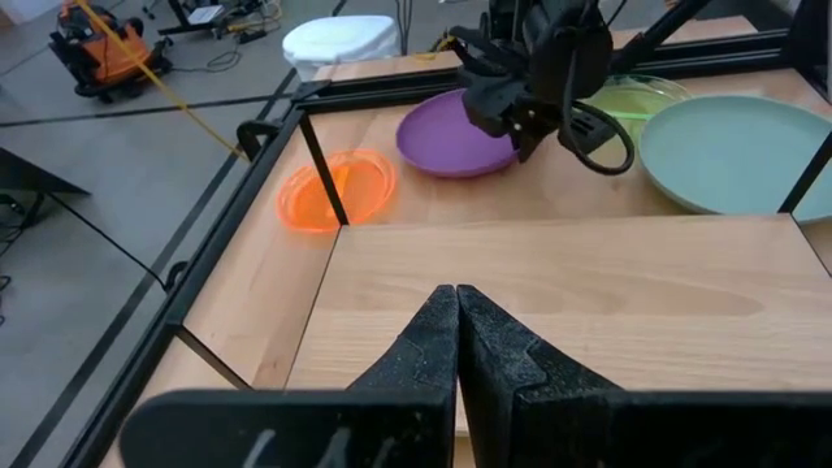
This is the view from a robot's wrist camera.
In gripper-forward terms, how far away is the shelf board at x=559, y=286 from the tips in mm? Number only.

215

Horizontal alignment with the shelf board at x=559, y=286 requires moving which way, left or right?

right

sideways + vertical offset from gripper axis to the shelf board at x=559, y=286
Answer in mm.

right 104, down 100

